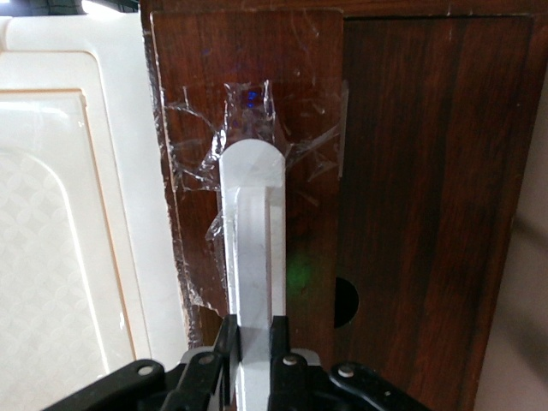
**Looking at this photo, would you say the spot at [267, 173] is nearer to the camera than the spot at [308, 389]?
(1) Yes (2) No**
(2) No

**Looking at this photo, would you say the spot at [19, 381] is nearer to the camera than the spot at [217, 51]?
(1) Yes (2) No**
(2) No

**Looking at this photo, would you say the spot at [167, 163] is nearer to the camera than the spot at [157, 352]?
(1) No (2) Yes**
(2) Yes

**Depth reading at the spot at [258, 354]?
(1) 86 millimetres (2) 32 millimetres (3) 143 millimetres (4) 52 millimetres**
(3) 143 millimetres

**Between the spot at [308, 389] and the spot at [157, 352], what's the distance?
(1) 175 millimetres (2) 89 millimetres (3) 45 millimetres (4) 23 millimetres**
(1) 175 millimetres

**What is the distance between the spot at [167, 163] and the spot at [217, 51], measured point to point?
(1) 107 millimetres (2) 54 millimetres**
(2) 54 millimetres

